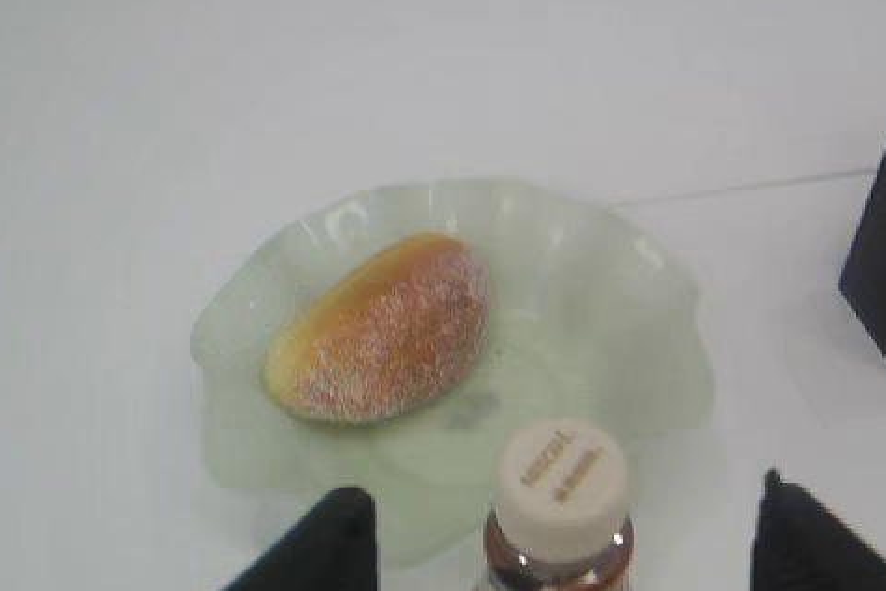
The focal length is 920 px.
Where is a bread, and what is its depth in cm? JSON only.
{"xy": [388, 340], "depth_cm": 38.4}
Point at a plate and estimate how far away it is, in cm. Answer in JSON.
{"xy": [592, 334], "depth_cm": 44.1}
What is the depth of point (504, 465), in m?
0.210
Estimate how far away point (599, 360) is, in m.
0.436
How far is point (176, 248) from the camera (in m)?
0.502
